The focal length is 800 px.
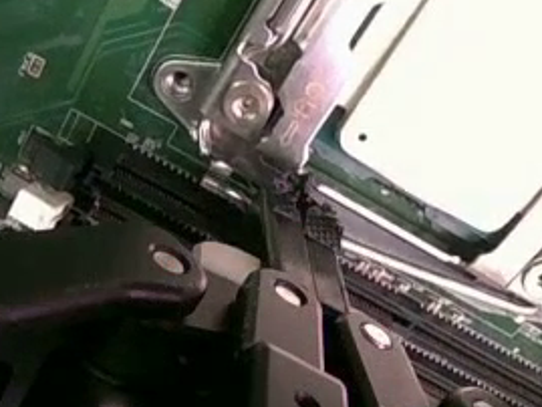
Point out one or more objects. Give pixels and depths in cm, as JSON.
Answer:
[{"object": "cpu cover", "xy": [389, 238], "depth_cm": 16.5}]

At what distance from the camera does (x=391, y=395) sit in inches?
4.35

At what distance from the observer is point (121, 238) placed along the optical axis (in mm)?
109

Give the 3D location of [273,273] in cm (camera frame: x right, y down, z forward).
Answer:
(0.0, 1.1, 12.2)

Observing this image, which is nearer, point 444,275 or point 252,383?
point 252,383

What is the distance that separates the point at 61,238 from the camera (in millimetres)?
102

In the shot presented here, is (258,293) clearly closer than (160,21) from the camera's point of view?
Yes

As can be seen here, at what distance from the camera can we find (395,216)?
0.164 m

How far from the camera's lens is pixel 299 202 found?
15.4cm

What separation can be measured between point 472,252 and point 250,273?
0.187ft

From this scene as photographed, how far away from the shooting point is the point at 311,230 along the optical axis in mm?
148

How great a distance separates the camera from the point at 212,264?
0.409 feet

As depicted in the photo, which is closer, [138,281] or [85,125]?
[138,281]

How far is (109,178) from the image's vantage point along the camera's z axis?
152 mm

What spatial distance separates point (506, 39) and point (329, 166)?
0.130 ft

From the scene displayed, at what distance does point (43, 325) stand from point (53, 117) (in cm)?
7.5

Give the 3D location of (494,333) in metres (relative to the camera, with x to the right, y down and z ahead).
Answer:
(0.049, 0.029, 0.176)

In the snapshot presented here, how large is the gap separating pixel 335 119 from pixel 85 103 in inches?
1.89
